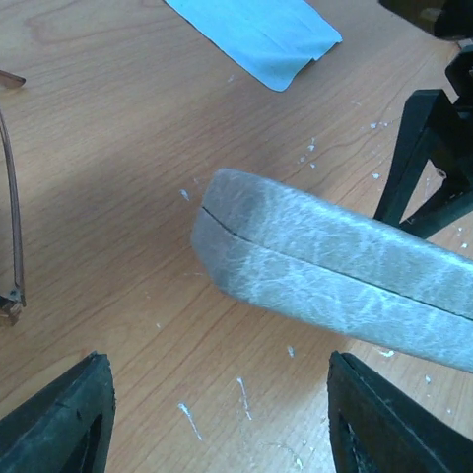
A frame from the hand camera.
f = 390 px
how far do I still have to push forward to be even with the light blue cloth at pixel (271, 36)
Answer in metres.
0.302 metres
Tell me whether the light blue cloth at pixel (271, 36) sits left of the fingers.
no
